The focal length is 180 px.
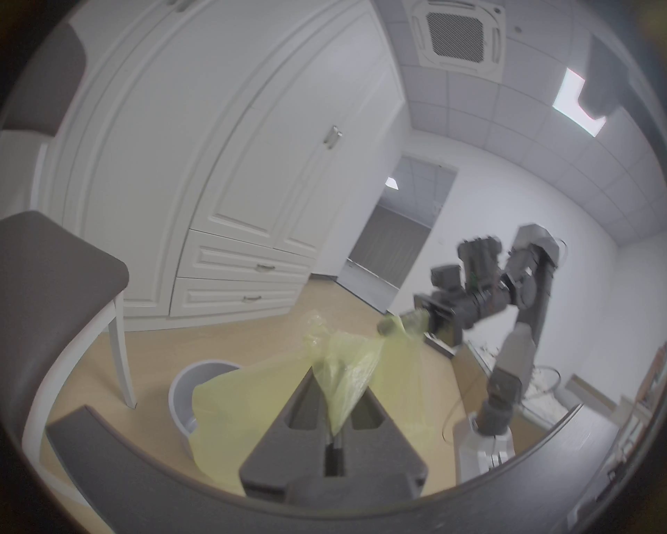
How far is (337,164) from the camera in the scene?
868 millimetres

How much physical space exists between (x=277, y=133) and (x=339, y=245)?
6.575 ft

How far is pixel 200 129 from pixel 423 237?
627.2cm

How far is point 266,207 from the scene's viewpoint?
68.9cm

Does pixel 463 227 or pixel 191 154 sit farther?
pixel 463 227

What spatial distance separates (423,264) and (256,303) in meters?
2.155

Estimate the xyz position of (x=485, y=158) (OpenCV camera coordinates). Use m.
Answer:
(2.203, -1.590, 1.870)

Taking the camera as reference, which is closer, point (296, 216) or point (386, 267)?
point (296, 216)

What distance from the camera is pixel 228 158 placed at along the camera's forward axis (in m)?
0.468

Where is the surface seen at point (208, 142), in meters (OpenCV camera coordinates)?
(-0.366, -0.366, 0.392)

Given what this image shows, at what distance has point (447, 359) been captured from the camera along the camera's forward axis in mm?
1943

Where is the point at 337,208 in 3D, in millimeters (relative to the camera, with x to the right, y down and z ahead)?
(26, -366, 1074)

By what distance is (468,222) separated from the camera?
2013 millimetres

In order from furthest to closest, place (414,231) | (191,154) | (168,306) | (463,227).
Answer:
(414,231) > (463,227) > (168,306) > (191,154)

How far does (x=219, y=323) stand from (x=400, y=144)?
3168mm

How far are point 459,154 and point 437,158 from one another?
1.148 feet

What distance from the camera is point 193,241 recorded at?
0.514 m

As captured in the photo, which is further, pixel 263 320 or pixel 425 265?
pixel 425 265

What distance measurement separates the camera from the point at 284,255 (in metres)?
0.919

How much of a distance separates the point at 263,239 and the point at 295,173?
0.317 metres

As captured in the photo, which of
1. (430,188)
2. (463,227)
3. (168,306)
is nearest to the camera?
(168,306)

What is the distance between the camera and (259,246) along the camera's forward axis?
2.499ft

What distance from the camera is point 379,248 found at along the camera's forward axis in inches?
249.24
